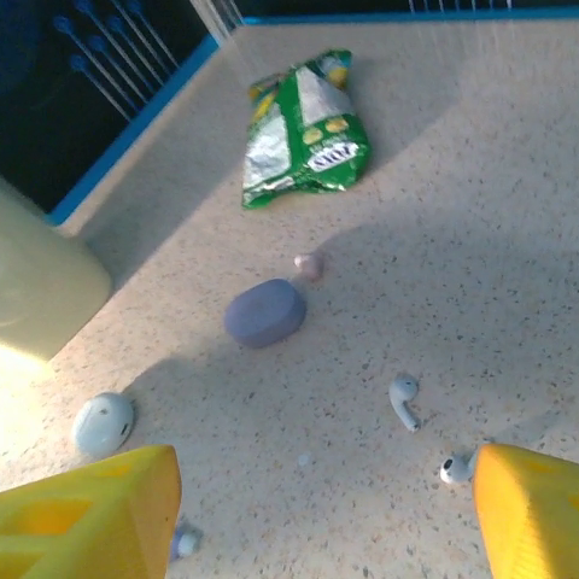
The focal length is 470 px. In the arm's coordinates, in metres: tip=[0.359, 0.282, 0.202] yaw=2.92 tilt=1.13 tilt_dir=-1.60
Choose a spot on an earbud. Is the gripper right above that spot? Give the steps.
Earbud: at (404, 389)
Going straight down, the gripper lands at: (468, 569)
Error right in the picture ~ -0.018 m
Error up in the picture ~ 0.094 m
Picture right, in the arm's axes = (cos(yaw), sin(yaw)) = (cos(2.92), sin(2.92)) = (-0.976, 0.220)
Picture up, in the arm's axes = (-sin(yaw), cos(yaw)) = (-0.220, -0.976)
Move = error right * picture right + error up * picture up = -0.018 * (-0.976, 0.220) + 0.094 * (-0.220, -0.976) = (-0.003, -0.096) m
Goal = tip + move = (0.359, 0.282) + (-0.003, -0.096) = (0.356, 0.186) m
Distance to move = sqrt((-0.003)**2 + (-0.096)**2) = 0.096 m
Lined up (within 0.02 m)? 0.096 >= 0.02, so no
